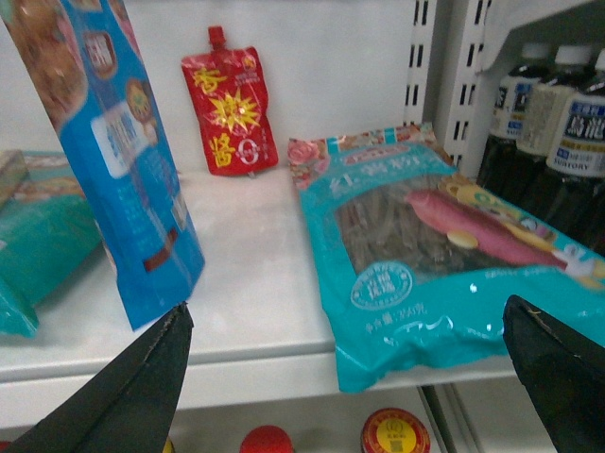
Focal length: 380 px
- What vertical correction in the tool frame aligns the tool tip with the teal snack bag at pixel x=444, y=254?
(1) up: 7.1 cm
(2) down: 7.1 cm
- 2
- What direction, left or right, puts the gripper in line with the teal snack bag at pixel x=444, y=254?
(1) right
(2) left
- 1
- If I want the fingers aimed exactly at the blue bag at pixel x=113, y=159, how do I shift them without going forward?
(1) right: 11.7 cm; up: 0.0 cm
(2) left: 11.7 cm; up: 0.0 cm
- 2
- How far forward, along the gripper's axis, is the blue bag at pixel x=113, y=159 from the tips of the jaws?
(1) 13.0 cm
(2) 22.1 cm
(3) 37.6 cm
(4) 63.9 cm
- 1
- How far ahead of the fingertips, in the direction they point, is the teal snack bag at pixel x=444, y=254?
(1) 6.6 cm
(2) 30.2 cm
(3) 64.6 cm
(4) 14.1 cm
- 4
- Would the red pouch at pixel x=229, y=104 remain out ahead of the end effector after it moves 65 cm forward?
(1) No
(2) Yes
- 1
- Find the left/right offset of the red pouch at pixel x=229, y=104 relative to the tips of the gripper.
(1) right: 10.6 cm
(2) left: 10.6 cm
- 2
